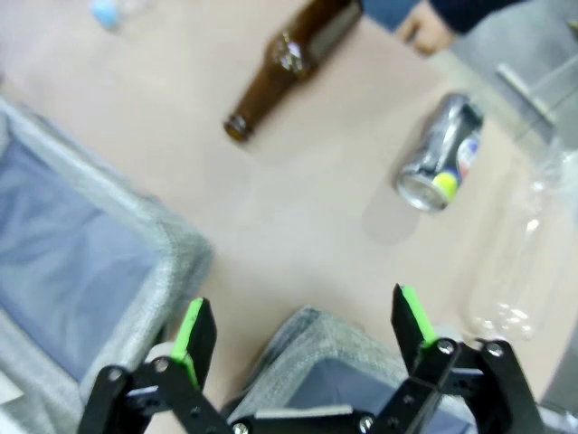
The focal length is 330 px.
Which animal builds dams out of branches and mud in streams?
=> The beaver
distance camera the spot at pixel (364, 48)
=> 32.1 centimetres.
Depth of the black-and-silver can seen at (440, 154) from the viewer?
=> 26.1 centimetres.
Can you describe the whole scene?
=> A slightly blurry view looks down on a pale tabletop, with two black gripper fingers at the bottom edge. A brown glass bottle, a dark and silver can and a clear plastic bottle lie on the table, with grey fabric bins at the left and bottom. A person's hand is visible near the top edge.
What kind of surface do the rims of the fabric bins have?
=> Grey, woven-looking fabric
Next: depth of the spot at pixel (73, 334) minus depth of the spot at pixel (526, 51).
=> -122.0 centimetres.
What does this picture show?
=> A gripper with green-tipped fingers is held over a table with a brown bottle, a can, clear plastic and grey fabric bins.
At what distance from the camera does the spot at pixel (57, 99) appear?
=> 27.4 centimetres.
